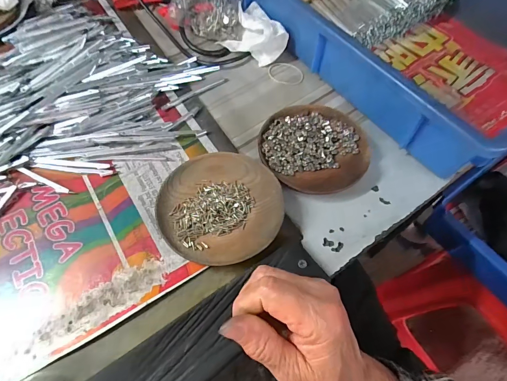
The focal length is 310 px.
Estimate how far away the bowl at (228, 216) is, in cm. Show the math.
Endpoints: (155, 211), (285, 211)
Physical size ≈ 12.4 cm
Size in the image = 285 - 155 = 130 px
Distance = focal length × physical size / size in the image = 310 × 12.4 / 130 = 29.6 cm
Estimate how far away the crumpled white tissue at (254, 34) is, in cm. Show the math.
Endpoints: (238, 13), (287, 41)
Physical size ≈ 7.6 cm
Size in the image = √((287 - 238)² + (41 - 13)²) = 56 px
Distance = focal length × physical size / size in the image = 310 × 7.6 / 56 = 42.1 cm
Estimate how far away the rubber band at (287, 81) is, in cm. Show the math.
Endpoints: (267, 72), (304, 75)
Physical size ≈ 4.9 cm
Size in the image = √((304 - 267)² + (75 - 72)²) = 37 px
Distance = focal length × physical size / size in the image = 310 × 4.9 / 37 = 41.1 cm
